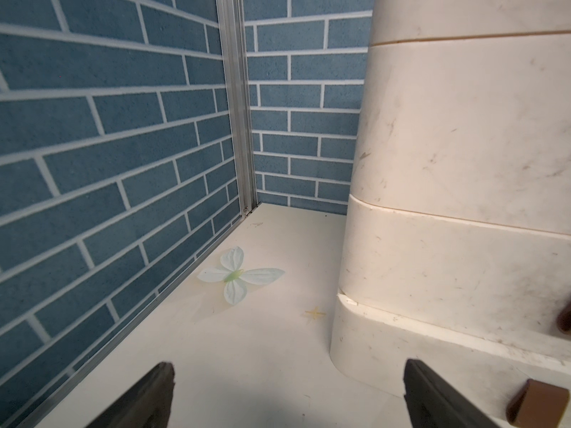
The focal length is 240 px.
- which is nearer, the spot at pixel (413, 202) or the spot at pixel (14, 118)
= spot at pixel (413, 202)
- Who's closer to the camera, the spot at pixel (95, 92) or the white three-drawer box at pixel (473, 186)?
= white three-drawer box at pixel (473, 186)
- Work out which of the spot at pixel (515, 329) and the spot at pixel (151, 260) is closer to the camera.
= spot at pixel (515, 329)
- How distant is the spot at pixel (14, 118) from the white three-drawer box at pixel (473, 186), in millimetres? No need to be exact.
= 337
